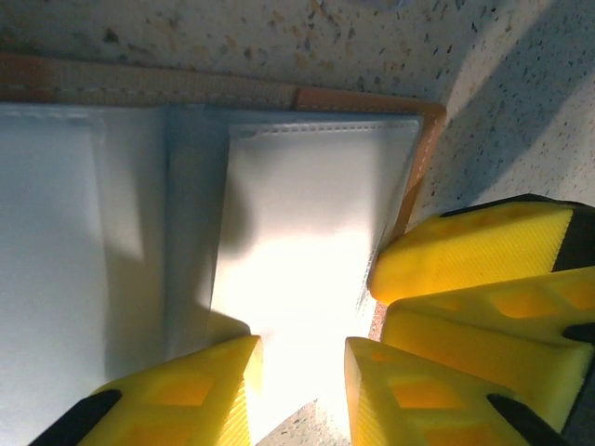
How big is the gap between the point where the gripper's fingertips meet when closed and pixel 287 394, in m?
0.038

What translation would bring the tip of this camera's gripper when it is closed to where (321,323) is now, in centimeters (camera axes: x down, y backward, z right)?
(-0.2, -2.0, 0.6)

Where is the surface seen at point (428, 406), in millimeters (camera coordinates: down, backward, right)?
(32, -62, 23)

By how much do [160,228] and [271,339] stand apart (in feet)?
0.153

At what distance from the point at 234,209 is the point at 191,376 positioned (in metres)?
0.034

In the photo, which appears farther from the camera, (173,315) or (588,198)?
(588,198)

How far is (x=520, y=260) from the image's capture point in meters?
0.113

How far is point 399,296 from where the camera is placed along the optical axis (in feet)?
0.388

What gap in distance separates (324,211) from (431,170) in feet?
0.188

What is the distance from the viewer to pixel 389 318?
0.088 meters

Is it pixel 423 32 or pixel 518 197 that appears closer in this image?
pixel 423 32

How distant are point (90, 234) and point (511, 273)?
0.384ft

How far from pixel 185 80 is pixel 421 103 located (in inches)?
2.81

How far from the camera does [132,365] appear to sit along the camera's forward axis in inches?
3.04

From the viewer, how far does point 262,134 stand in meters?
0.069

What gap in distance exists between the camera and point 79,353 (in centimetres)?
6.8

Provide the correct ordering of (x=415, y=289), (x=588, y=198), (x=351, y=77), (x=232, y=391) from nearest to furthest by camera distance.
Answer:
(x=232, y=391) → (x=351, y=77) → (x=415, y=289) → (x=588, y=198)

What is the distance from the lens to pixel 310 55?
0.078 meters

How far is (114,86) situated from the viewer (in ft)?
0.192

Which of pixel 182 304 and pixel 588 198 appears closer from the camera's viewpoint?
pixel 182 304

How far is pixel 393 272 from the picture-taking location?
11.7cm

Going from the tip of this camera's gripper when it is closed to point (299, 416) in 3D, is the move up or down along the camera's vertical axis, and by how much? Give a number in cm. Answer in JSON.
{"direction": "down", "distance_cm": 4.4}

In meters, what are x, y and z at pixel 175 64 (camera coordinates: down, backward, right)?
(-0.028, -0.063, -0.021)

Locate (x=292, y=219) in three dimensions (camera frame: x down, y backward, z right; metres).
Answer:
(-0.001, -0.084, -0.001)

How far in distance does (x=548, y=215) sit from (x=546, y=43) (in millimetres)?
76

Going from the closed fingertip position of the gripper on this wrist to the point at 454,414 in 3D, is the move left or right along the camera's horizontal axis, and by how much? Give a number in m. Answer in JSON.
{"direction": "right", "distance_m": 0.024}

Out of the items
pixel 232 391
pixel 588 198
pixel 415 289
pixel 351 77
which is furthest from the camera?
pixel 588 198
